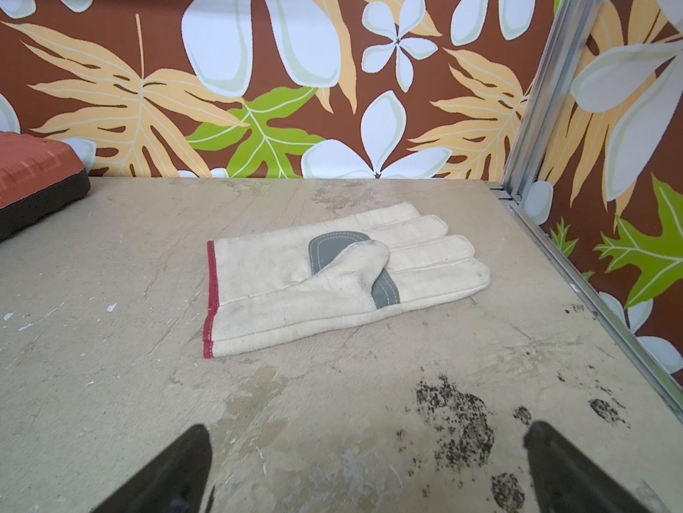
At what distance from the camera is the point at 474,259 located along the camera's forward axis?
290 millimetres

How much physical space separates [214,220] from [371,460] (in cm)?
28.4

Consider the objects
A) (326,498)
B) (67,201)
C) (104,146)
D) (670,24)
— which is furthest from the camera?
(104,146)

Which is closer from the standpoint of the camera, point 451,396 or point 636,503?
point 636,503

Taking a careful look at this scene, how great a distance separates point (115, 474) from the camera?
0.591 ft

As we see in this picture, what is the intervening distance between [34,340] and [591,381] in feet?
1.327

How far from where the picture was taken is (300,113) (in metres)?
0.441

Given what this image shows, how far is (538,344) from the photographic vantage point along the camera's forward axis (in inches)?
9.50

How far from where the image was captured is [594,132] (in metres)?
0.357

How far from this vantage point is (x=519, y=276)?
0.987 ft

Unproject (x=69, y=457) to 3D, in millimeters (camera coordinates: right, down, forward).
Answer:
(-150, 104, 187)

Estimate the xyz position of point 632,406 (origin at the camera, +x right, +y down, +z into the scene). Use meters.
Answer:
(0.201, 0.097, 0.202)

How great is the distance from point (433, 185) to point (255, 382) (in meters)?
0.347

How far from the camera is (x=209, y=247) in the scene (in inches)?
12.22

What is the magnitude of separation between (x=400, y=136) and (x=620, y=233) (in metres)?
0.293

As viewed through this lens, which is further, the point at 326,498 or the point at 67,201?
the point at 67,201

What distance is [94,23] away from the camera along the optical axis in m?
0.383
